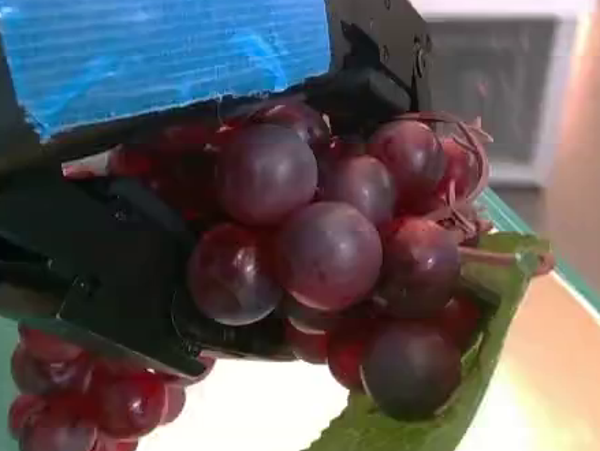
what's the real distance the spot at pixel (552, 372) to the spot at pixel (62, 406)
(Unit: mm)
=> 231mm.
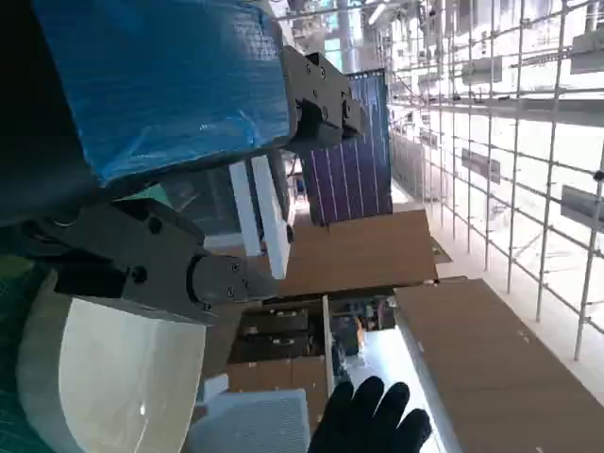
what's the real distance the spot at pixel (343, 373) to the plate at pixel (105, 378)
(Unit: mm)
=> 2541mm.
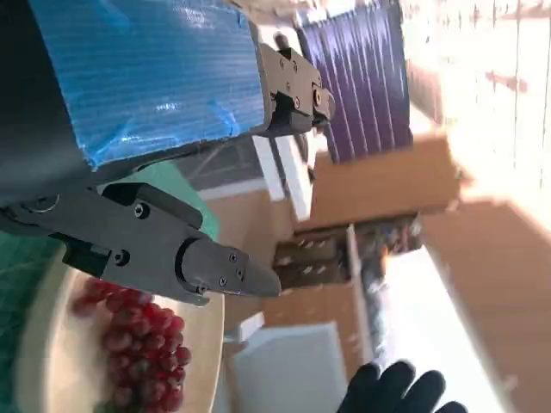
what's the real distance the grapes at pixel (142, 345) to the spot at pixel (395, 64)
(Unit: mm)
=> 1269mm.
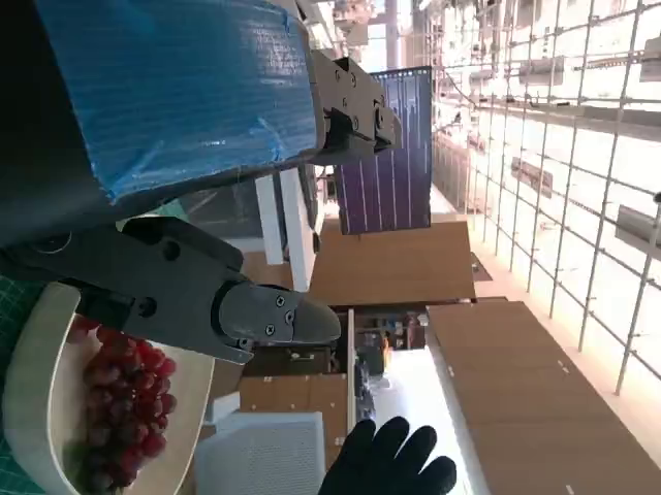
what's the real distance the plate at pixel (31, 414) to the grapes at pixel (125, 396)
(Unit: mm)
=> 103mm.
